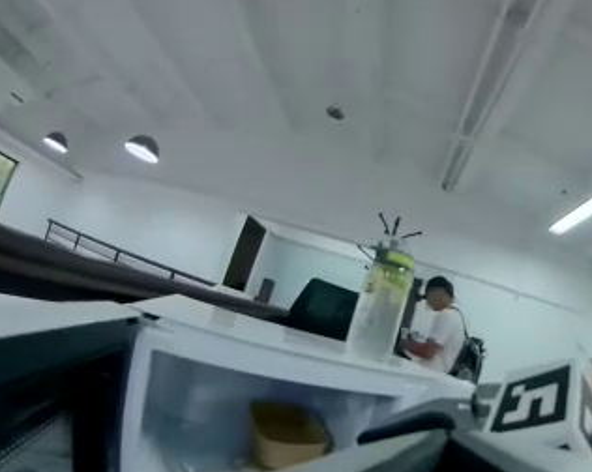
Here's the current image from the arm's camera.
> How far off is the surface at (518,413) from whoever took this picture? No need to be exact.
0.1 m
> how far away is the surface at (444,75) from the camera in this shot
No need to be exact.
2.7 m
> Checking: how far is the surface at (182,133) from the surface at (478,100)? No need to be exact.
5.3 m
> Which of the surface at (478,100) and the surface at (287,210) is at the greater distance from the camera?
the surface at (287,210)
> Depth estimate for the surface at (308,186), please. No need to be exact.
4.9 m
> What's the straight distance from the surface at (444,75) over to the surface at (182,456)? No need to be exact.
3.5 m
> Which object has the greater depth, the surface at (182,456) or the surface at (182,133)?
the surface at (182,133)
